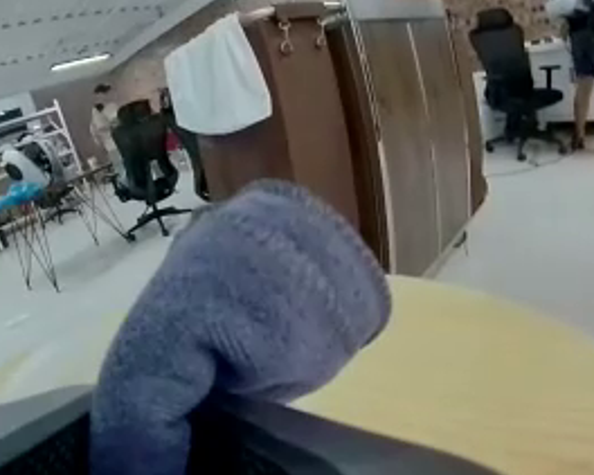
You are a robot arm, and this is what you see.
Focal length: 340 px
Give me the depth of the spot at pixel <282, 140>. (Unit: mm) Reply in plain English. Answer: From the lens, the spot at pixel <282, 140> is about 727 mm away.
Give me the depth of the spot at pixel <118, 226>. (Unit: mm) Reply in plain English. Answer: From the lens, the spot at pixel <118, 226> is about 2911 mm away.
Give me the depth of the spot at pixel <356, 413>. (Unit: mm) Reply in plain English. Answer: From the lens, the spot at pixel <356, 413> is about 216 mm away.
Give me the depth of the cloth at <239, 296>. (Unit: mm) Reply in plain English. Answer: From the lens, the cloth at <239, 296> is about 82 mm away.
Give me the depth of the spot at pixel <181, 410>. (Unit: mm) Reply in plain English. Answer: From the lens, the spot at pixel <181, 410> is about 69 mm away.
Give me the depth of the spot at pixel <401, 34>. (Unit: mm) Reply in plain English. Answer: From the lens, the spot at pixel <401, 34> is about 991 mm away.
